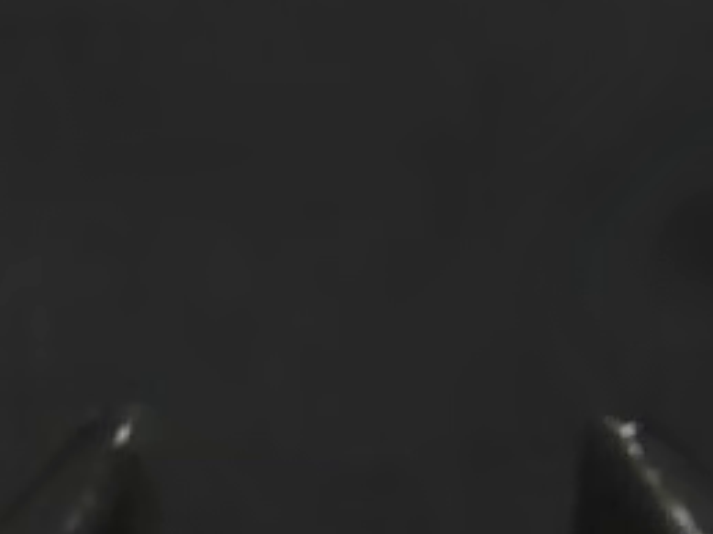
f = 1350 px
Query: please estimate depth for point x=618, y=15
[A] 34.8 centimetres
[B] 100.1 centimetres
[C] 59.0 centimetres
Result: A
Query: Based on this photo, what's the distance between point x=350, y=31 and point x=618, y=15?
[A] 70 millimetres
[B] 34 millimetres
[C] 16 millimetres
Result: A
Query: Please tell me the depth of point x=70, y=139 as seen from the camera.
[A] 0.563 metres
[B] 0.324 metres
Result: B
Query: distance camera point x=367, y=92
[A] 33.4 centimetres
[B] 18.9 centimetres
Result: A
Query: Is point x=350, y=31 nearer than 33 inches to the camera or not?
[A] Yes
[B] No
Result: A
